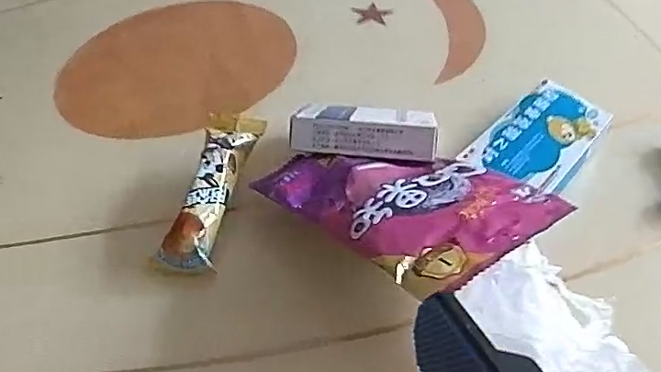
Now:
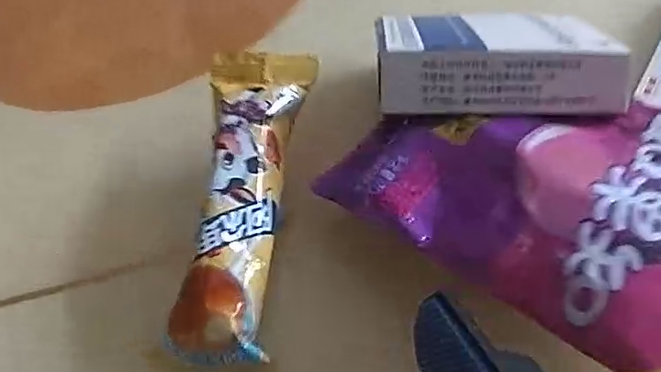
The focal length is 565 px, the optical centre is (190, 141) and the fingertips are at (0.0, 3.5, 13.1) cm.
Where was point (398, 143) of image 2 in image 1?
[297, 165]
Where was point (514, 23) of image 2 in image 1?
[384, 111]
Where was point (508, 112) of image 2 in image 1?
[359, 155]
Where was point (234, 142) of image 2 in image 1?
[211, 156]
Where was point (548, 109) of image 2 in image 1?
[383, 155]
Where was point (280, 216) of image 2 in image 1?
[230, 196]
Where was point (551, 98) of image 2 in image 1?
[385, 149]
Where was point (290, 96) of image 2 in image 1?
[246, 138]
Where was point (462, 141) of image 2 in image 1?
[328, 166]
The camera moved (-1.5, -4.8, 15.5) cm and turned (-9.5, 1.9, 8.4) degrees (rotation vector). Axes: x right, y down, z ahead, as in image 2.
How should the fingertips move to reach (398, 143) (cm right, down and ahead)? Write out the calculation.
Match in image 1: (297, 165)
Lens distortion: small
With the camera's turn undone = (297, 165) rotated by (9.5, -1.9, -8.4) degrees = (274, 57)
Parallax in x = 274 - 398 = -124 px
Pixels from centre = 274 - 190 = 84 px
Depth = (focal length × move right - pixels from centre × move ahead) / parallax = (565 × (-1.5) - 84 × 15.5) / (-124) = (-847.5 - 1302) / (-124) = -2149.5 / (-124) = 17.3 cm
Right of the camera ≈ 6.7 cm
Down from the camera ≈ 0.1 cm
Offset = (right, down, depth) - fingertips = (6.7, 0.1, 17.3) - (0.0, 3.5, 13.1) = (6.7, -3.4, 4.2) cm
Would the fingertips close on that exact spot? no
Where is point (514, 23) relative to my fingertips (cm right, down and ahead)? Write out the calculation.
Match in image 1: (384, 111)
Lens distortion: too large to triangulate
Depth ≈ 17.5 cm
Right of the camera ≈ 11.6 cm
Down from the camera ≈ -4.2 cm
Offset = (right, down, depth) - fingertips = (11.6, -4.2, 17.5) - (0.0, 3.5, 13.1) = (11.6, -7.7, 4.4) cm
Would the fingertips close on that exact spot? no
